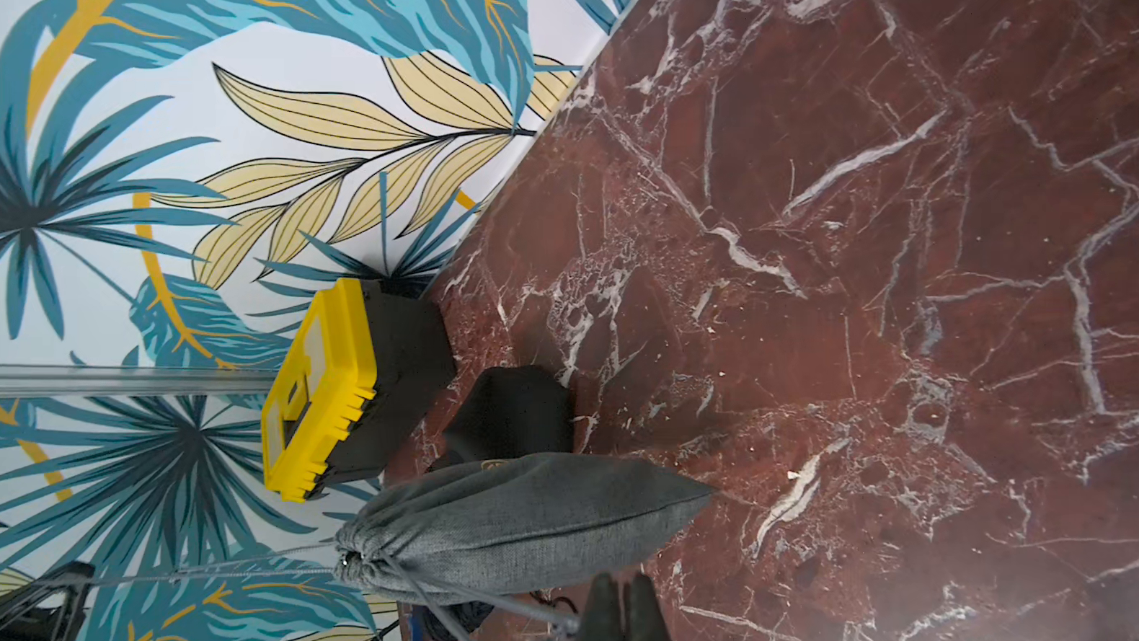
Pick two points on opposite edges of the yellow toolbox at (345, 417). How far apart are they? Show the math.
True size ≈ 35.2 cm
Edges: (308, 498), (402, 296)
Size in the image = √((402 - 308)² + (498 - 296)²) = 223 px
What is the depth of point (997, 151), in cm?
33.0
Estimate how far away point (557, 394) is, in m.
0.57
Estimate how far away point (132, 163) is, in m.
0.56
